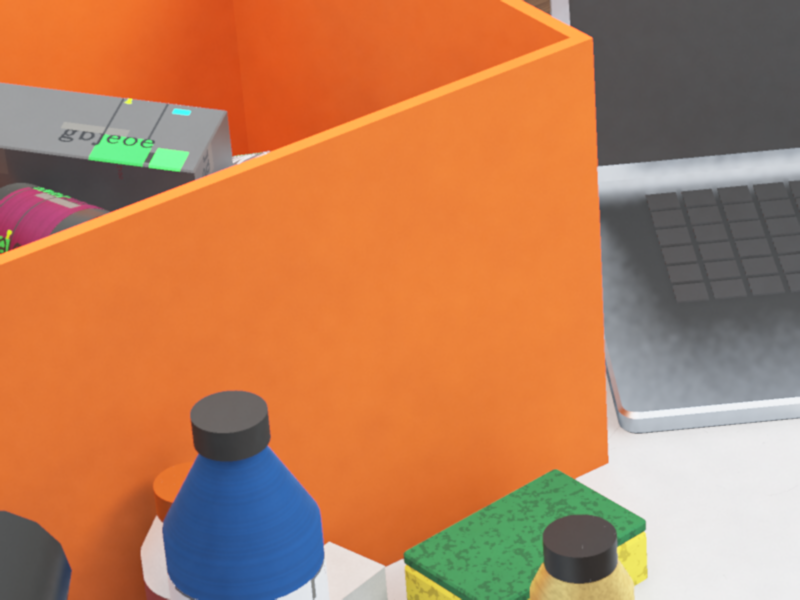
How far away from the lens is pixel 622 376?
4.865 feet

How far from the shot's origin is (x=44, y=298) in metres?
1.213

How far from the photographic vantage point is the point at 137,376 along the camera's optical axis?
4.121ft

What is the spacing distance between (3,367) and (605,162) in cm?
51.5

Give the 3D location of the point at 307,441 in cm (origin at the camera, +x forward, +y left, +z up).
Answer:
(132.5, 4.0, -6.1)

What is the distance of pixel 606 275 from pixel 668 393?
115mm

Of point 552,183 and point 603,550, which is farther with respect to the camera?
point 552,183

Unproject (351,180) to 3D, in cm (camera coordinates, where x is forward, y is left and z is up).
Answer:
(128.1, 2.0, 4.9)

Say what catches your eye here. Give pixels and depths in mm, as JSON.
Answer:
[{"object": "bottle", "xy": [241, 513], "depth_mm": 1183}]

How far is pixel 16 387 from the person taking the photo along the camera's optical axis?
1222 millimetres

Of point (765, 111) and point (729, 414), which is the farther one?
point (765, 111)

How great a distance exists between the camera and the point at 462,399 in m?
1.369

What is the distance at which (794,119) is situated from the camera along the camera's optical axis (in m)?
1.643

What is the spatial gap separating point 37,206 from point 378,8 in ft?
0.751

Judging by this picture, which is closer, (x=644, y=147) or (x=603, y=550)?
(x=603, y=550)

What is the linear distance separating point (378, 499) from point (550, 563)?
0.466 ft

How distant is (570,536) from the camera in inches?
48.97

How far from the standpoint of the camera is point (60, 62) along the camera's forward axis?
153.3 cm
